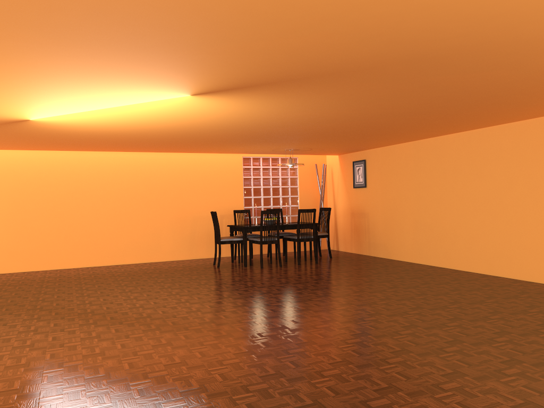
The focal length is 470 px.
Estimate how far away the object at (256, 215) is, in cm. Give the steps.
Edge pixels: (255, 205), (257, 224)
Physical span ≈ 29.0 cm
Span in the image = √((257 - 255)² + (224 - 205)²) = 19 px
Depth = focal length · physical span / span in the image = 470 · 29.0 / 19 = 717.4 cm
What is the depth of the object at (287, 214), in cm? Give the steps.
Edge pixels: (287, 203), (287, 222)
Physical span ≈ 29.3 cm
Span in the image = 222 - 203 = 19 px
Depth = focal length · physical span / span in the image = 470 · 29.3 / 19 = 724.8 cm
